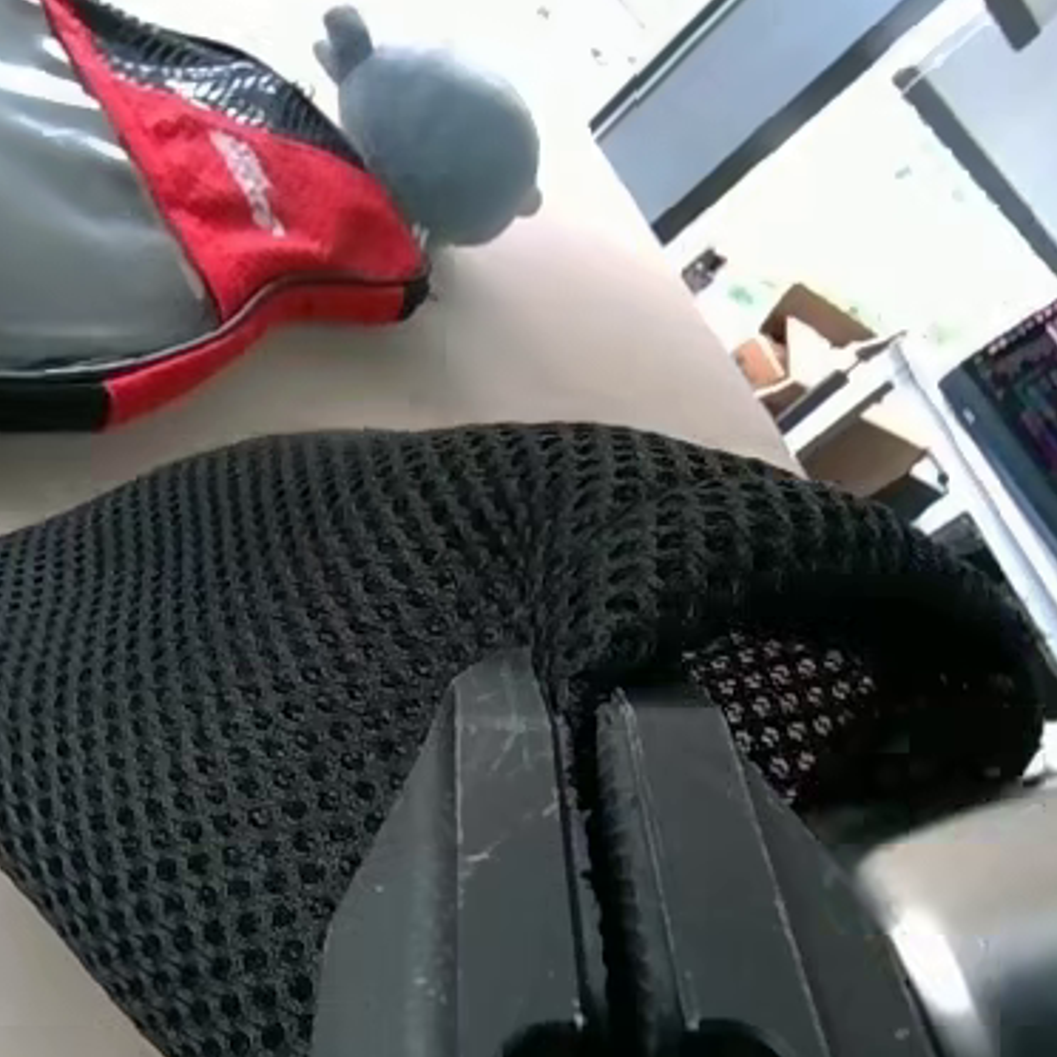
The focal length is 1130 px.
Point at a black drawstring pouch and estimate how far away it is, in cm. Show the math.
Position in the image: (257, 728)
Opposite edges: (26, 894), (807, 480)
Span in pixels = sqrt((807 - 26)^2 + (894 - 480)^2) = 884 px
Actual span ≈ 9.9 cm
Distance from the camera = focal length * actual span / span in pixels = 1130 * 9.9 / 884 = 12.7 cm
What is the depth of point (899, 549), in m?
0.113
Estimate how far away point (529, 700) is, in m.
0.082
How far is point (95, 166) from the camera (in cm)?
30.4
